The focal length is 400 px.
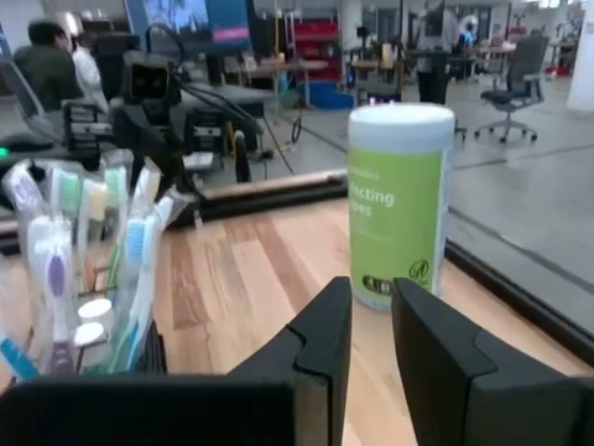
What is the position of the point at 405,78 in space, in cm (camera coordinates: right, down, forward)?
(148.2, -196.6, 534.9)

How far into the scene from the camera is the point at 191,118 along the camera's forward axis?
1.683 feet

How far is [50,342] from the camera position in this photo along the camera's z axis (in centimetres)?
24.4

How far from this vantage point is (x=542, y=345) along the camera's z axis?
14.80 inches

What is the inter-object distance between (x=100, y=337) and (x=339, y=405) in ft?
0.856

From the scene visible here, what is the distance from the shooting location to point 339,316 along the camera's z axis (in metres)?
0.079

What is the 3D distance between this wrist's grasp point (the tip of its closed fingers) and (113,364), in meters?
0.218

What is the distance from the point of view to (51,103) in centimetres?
269.8

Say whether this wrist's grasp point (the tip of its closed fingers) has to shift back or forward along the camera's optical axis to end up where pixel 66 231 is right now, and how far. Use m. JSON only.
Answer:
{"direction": "forward", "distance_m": 0.115}

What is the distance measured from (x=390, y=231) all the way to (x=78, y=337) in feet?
0.913

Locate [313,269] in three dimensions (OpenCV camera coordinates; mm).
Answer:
(24, 63, 546)

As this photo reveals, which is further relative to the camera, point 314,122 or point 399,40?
point 314,122

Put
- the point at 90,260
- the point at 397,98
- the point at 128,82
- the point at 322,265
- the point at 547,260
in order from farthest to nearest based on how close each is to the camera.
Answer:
the point at 397,98
the point at 547,260
the point at 322,265
the point at 128,82
the point at 90,260

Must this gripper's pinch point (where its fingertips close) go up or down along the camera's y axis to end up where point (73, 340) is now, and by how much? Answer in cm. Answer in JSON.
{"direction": "down", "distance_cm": 5.2}

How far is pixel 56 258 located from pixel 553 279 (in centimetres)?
234.1

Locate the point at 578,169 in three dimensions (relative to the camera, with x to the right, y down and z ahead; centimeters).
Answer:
(260.3, -49.9, 346.9)

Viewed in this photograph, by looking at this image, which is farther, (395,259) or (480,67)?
(480,67)

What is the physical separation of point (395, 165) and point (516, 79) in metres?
4.846

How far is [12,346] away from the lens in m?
0.235

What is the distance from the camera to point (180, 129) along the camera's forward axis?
18.76 inches

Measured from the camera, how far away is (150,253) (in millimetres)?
244

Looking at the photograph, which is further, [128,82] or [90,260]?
[128,82]

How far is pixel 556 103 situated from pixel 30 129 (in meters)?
6.825

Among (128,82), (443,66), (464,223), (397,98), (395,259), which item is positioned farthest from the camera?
(397,98)

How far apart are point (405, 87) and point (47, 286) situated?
18.871 ft

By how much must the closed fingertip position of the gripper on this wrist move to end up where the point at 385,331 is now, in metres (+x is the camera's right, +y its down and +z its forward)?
(0.074, 0.096, 0.311)

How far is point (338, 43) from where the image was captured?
5.309 meters
